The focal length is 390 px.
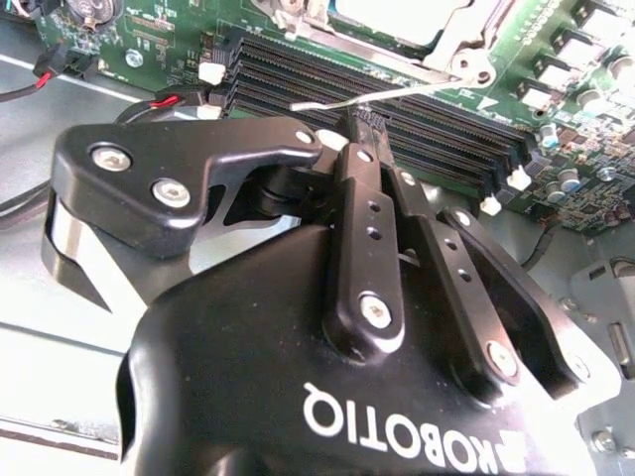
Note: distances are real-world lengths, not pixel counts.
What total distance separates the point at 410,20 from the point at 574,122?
8.4 cm

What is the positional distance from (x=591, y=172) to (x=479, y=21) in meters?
0.094

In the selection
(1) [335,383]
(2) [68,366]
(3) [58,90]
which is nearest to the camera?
(1) [335,383]

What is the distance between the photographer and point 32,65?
17.0 centimetres

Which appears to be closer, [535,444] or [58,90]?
[535,444]

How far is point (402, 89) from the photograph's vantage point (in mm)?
152

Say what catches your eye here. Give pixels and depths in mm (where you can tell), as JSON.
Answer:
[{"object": "pale grey cpu", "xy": [387, 15]}, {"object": "metal cpu cover", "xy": [442, 52], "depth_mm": 137}, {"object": "thin silver locking lever", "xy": [397, 91], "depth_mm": 153}]

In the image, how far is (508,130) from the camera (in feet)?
0.531

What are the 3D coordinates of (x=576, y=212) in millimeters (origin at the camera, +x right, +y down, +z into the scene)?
(131, -10, 195)

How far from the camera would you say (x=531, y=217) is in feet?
0.642

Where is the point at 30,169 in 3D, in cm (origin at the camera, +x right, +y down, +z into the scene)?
(-11.1, -2.5, 15.1)

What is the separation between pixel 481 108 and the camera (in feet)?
0.519

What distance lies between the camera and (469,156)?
0.173 meters

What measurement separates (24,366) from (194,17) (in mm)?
133

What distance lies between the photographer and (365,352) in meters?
0.069

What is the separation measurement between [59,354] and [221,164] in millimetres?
84

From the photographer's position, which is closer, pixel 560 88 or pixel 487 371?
pixel 487 371

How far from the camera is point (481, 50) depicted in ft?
0.447
